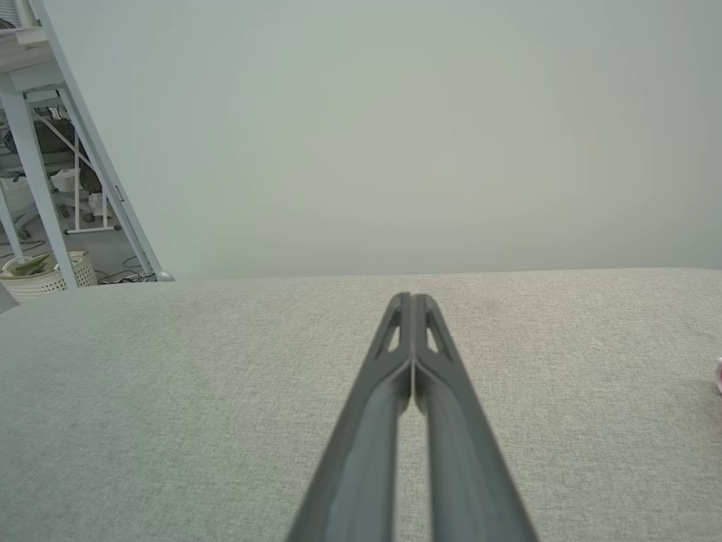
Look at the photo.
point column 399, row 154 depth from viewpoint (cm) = 60.4
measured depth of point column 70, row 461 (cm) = 29.0
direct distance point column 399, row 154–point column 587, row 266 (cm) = 36.9
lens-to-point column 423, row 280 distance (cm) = 46.0
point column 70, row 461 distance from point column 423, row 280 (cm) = 36.7
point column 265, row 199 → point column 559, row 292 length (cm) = 55.3
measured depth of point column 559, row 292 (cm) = 38.7
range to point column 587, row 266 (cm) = 58.7
